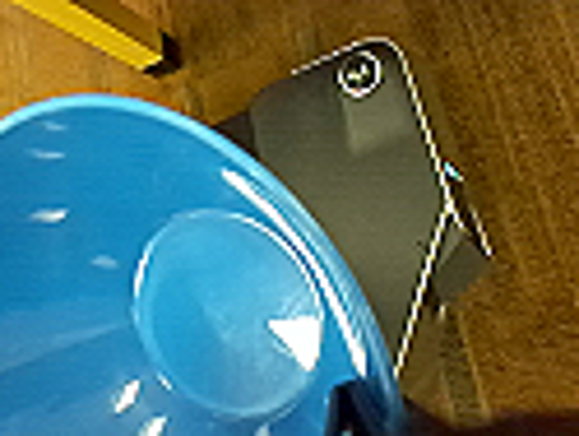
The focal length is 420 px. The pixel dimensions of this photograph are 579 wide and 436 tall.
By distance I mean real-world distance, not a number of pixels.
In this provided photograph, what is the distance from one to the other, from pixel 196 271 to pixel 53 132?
0.078 m

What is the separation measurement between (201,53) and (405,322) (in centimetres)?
81.1

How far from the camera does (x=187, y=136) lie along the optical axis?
0.145m

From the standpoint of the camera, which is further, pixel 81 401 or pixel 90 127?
pixel 81 401

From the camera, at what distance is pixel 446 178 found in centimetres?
45.6

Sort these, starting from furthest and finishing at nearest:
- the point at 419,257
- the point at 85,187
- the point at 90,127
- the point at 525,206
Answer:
the point at 525,206, the point at 419,257, the point at 85,187, the point at 90,127

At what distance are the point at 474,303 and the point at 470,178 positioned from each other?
0.712 ft

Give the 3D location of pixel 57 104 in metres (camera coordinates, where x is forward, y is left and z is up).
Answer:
(0.143, 0.078, 0.038)

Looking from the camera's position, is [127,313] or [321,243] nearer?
[321,243]

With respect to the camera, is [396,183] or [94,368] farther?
[396,183]

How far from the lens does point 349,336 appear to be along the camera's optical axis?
11.9cm

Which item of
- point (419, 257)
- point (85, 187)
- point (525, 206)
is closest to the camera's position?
point (85, 187)

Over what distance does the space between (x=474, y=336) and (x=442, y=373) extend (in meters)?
0.092

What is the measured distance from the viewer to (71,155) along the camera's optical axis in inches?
6.33

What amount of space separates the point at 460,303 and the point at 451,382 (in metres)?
0.141

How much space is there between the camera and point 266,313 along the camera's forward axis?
18.0 cm

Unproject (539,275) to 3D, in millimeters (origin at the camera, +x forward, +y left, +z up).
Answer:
(670, -407, -94)

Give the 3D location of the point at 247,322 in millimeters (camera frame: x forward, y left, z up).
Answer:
(183, 18, -46)

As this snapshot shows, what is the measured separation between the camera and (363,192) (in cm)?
49.0

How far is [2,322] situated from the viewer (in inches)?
6.88

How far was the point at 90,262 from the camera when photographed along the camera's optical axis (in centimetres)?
18.8

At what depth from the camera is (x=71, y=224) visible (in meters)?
0.181

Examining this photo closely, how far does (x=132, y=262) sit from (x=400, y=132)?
36.5cm
